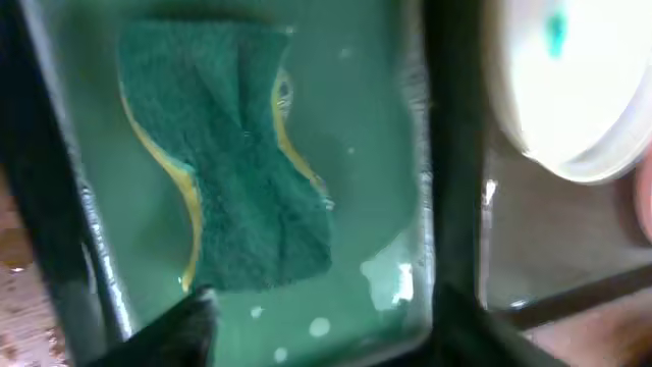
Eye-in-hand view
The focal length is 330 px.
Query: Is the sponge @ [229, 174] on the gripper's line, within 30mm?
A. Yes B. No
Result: B.
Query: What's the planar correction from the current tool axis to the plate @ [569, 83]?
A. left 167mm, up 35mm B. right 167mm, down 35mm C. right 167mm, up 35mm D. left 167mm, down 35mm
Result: C.
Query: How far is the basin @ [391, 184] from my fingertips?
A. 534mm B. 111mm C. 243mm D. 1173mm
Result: B.
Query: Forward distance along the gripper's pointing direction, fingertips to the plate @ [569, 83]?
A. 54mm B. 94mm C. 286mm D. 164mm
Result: D.
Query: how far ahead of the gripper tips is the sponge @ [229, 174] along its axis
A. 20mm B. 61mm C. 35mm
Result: B.
